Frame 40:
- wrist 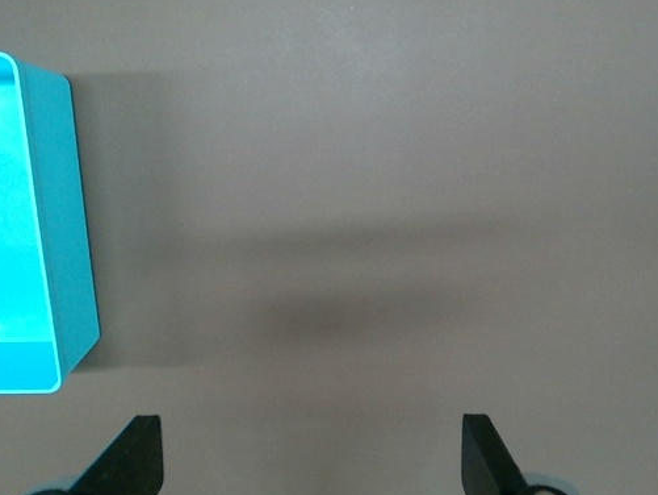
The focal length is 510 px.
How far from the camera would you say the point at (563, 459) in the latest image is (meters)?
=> 0.623m
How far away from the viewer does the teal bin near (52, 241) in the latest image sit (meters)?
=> 0.496m
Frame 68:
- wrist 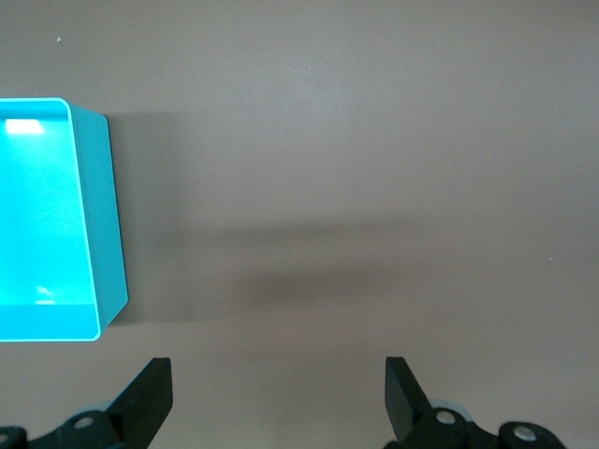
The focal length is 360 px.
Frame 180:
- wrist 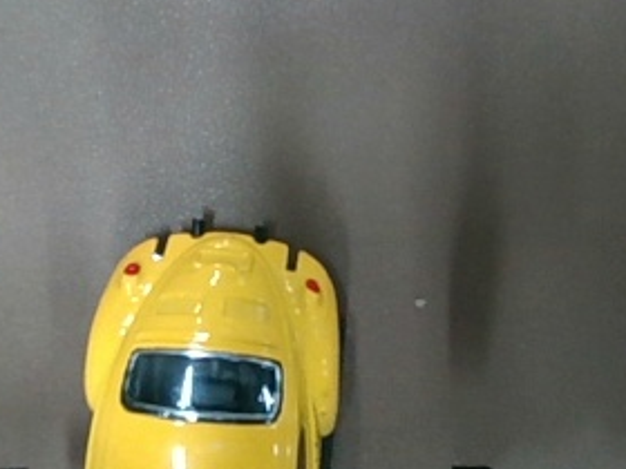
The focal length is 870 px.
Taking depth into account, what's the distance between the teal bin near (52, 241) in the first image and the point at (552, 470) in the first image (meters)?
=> 0.627m
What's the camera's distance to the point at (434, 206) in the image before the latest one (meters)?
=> 0.554m
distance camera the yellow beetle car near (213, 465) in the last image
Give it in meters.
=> 0.137m
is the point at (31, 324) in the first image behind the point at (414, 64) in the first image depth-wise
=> yes
